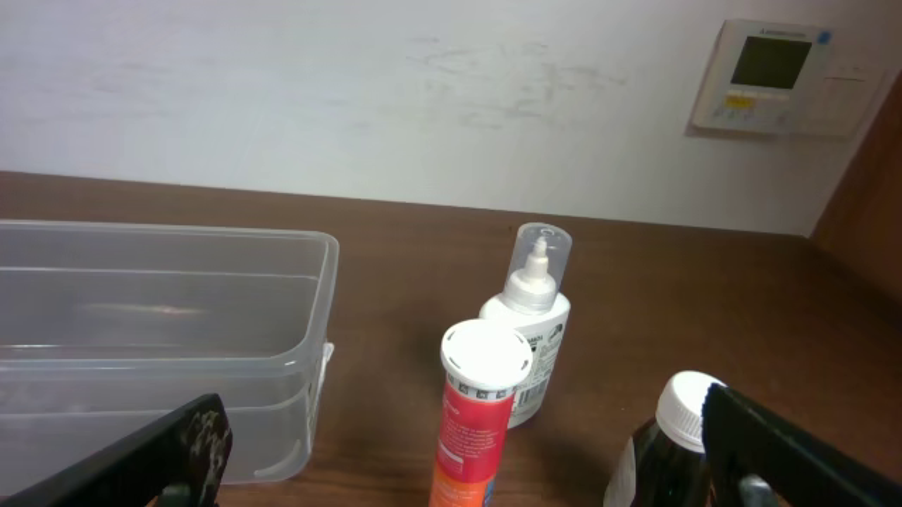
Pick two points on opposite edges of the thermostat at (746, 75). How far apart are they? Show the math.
Physical span ≈ 13.4 cm
Endpoints: (708, 72), (816, 82)
Span in the image = √((816 − 708)² + (82 − 72)²) = 108 px
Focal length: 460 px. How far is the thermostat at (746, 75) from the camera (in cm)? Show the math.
Depth = focal length × physical span ÷ span in the image = 460 × 13.4 ÷ 108 = 57.1 cm
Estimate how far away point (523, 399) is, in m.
0.296
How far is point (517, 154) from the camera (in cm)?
59.8
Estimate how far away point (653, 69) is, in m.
0.543
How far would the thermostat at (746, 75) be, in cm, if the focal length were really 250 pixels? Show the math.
Depth = focal length × physical span ÷ span in the image = 250 × 13.4 ÷ 108 = 31.0 cm
